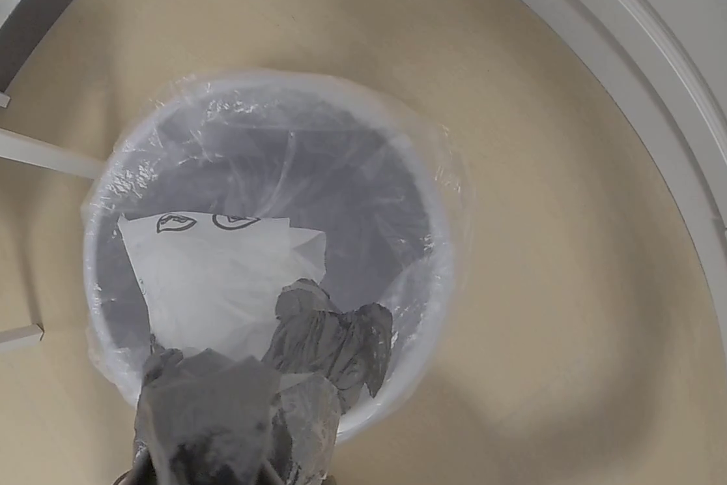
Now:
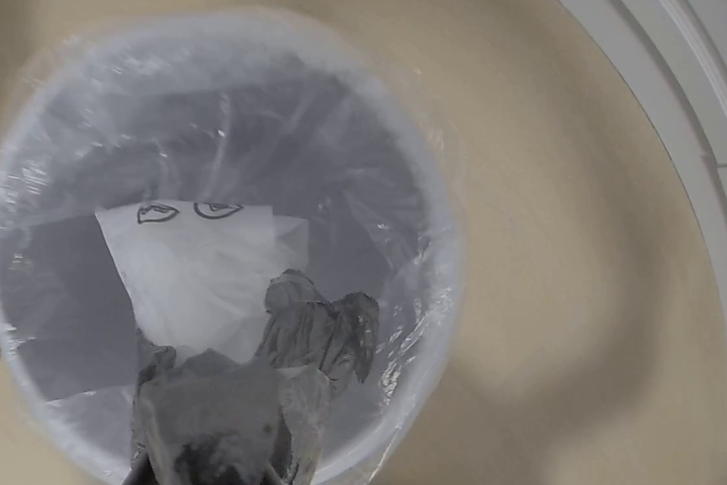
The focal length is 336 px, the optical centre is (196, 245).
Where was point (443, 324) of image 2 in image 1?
[438, 312]
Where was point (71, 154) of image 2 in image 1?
[173, 161]
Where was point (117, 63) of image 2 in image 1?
[221, 100]
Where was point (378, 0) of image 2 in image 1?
[424, 58]
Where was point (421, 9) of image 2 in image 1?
[460, 69]
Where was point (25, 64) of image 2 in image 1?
[105, 77]
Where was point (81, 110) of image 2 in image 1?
[186, 130]
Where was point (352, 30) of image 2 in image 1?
[398, 84]
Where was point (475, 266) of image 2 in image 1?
[488, 302]
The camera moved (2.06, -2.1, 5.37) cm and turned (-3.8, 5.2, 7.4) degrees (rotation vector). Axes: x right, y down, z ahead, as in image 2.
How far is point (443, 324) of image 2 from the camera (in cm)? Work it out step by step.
Same point in image 1: (438, 312)
Lens distortion: too large to triangulate
Depth by eye ~ 10.5 cm
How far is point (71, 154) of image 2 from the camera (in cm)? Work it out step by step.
Same point in image 1: (173, 161)
Lens distortion: small
Corrected for the turn = (173, 161) rotated by (3.8, -5.2, -7.4) degrees = (129, 142)
Parallax in x = 129 - 71 = 58 px
Pixels from centre = 129 - 196 = -67 px
Depth = (focal length * move right - pixels from centre * move ahead) / parallax = (336 * 2.06 - (-67) * 5.37) / 58 = (692.16 - (-359.79)) / 58 = 1051.95 / 58 = 18.1 cm
